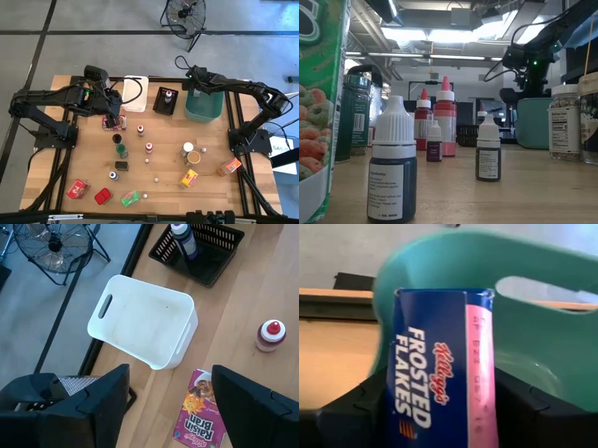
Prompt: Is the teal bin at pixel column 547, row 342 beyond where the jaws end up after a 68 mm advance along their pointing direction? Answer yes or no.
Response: No

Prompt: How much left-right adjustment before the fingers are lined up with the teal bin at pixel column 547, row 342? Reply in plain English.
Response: Looks like 87 mm to the right.

